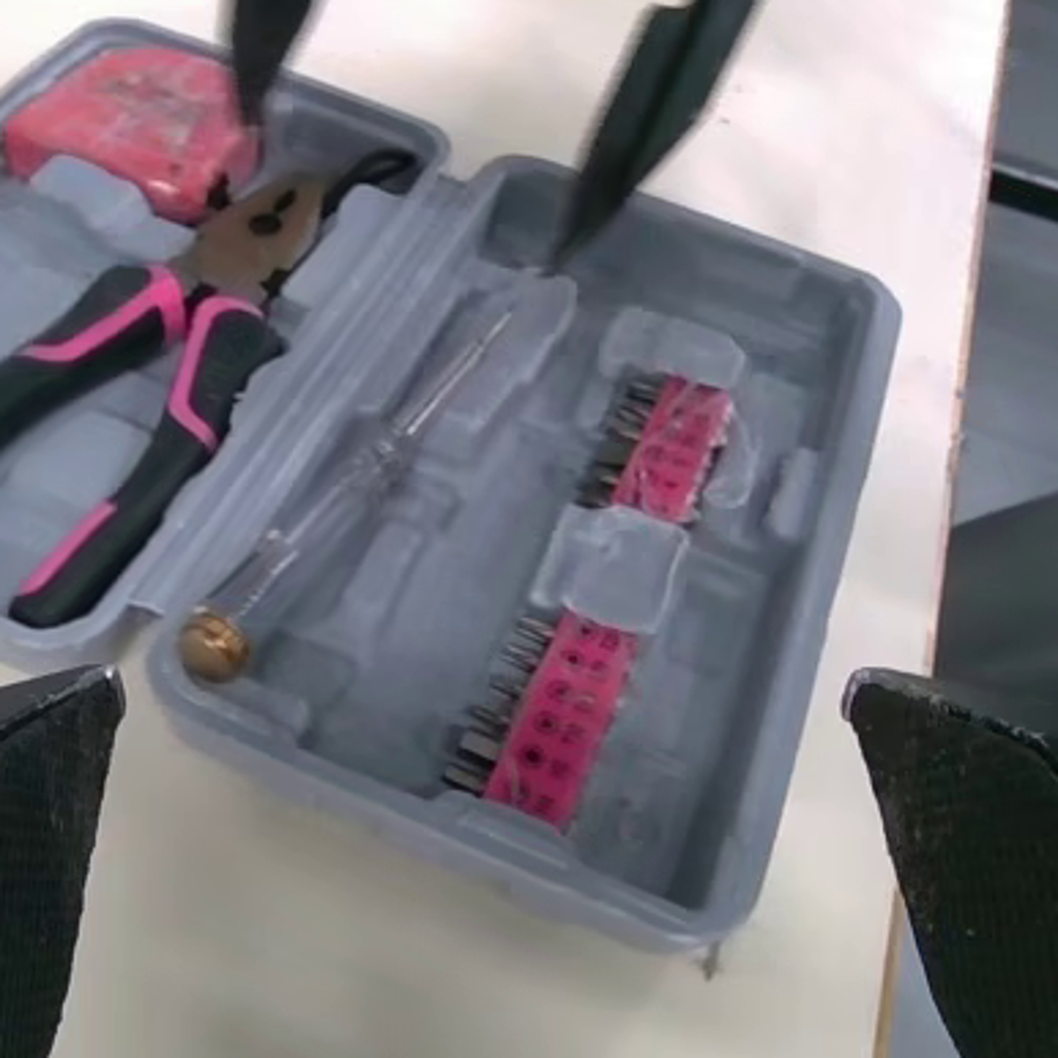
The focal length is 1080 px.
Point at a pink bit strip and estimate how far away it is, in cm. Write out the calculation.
Location: (662, 479)
Edges: (644, 438), (710, 464)
Apparent span = √((710 - 644)² + (464 - 438)²) = 71 px
Actual span ≈ 1.6 cm
Depth = focal length × actual span / apparent span = 1080 × 1.6 / 71 = 24.3 cm
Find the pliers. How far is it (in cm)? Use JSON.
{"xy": [206, 302], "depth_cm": 26.1}
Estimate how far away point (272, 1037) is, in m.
0.183
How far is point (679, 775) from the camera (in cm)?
21.5
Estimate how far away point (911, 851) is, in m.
0.092
